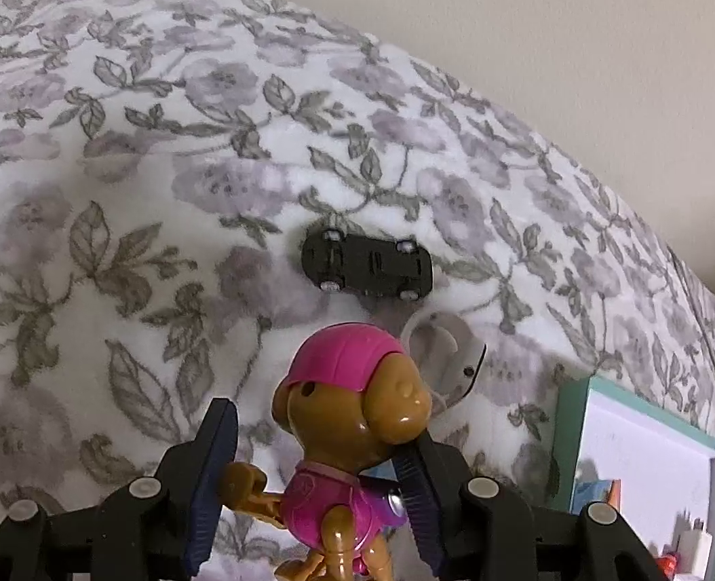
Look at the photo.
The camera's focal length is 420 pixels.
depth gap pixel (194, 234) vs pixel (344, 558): 13.6 cm
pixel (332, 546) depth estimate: 8.3 cm
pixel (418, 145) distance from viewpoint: 32.2 cm
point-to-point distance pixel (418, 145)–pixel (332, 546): 30.2 cm
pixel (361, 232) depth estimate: 25.7 cm
